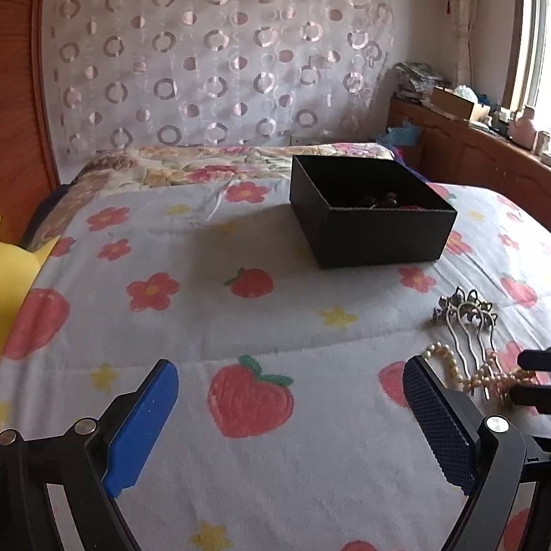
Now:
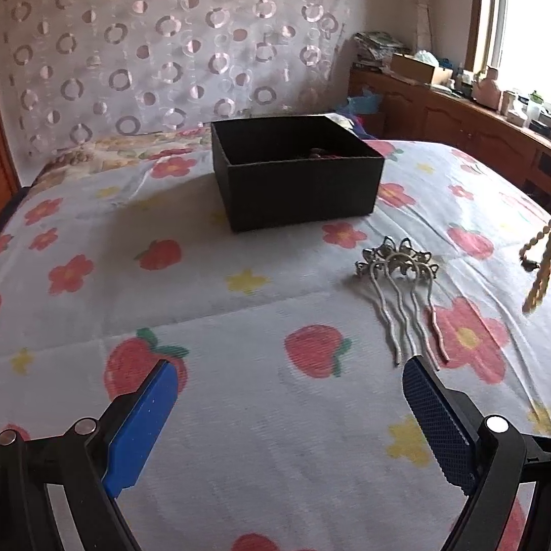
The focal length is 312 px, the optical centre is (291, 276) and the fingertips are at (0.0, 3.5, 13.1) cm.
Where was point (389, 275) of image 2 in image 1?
[461, 322]
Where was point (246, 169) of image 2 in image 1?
[344, 212]
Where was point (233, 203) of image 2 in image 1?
[321, 240]
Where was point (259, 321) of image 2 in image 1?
[353, 355]
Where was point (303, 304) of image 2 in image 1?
[389, 342]
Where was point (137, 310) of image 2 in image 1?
[235, 337]
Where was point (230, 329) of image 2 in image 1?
[328, 361]
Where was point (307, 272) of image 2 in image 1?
[391, 313]
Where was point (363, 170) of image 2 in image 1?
[439, 223]
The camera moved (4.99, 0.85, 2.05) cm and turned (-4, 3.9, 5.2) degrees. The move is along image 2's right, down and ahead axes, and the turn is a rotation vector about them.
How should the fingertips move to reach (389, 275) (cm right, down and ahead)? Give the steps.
Match in image 1: (461, 322)
Lens distortion: too large to triangulate
Depth ≈ 21.0 cm
Right of the camera ≈ 6.9 cm
Down from the camera ≈ -0.1 cm
From the fingertips = (right, down, depth) - fingertips = (6.9, -0.1, 21.0) - (0.0, 3.5, 13.1) = (6.9, -3.6, 7.9) cm
If I closed now, would that point be between the fingertips? no
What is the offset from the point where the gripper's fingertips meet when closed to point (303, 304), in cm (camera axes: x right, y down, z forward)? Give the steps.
Match in image 1: (389, 342)
Lens distortion: too large to triangulate
Depth ≈ 19.0 cm
Right of the camera = (x - centre x) · depth / focal length = (303 - 291) · 19.0 / 312 = 0.7 cm
Down from the camera = (y - centre y) · depth / focal length = (304 - 276) · 19.0 / 312 = 1.7 cm
From the fingertips = (right, down, depth) - fingertips = (0.7, 1.7, 19.0) - (0.0, 3.5, 13.1) = (0.7, -1.8, 5.9) cm
If I closed now, would that point be between the fingertips? no
